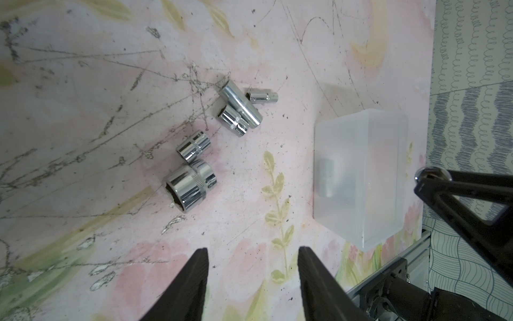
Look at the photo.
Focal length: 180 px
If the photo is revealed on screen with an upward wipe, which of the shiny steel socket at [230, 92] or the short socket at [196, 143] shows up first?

the short socket

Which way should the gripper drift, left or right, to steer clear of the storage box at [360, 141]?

left

